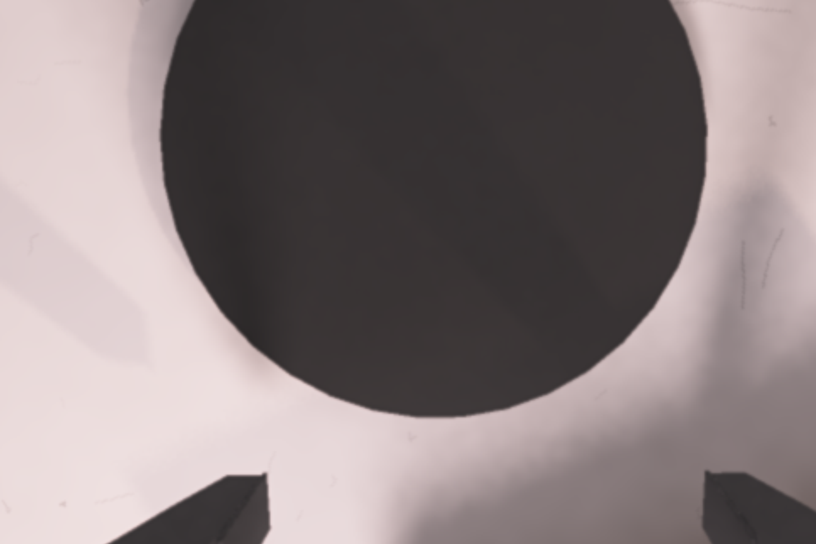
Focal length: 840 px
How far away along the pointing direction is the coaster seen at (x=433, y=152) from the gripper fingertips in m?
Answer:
0.01 metres.
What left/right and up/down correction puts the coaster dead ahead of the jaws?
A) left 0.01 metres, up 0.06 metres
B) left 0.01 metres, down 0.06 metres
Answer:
A)
